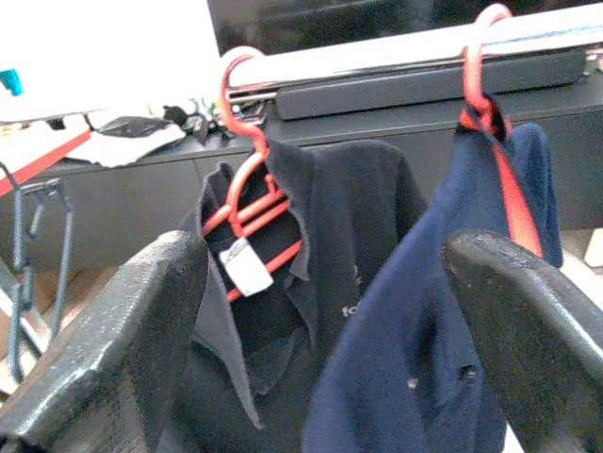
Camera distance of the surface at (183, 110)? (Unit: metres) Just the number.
1.063
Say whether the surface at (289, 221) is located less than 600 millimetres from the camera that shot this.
yes
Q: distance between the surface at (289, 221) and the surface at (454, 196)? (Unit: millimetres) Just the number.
132
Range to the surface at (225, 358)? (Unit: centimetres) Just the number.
27.6
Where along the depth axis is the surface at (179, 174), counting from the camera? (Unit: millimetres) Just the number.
961
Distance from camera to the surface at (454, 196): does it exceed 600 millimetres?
no
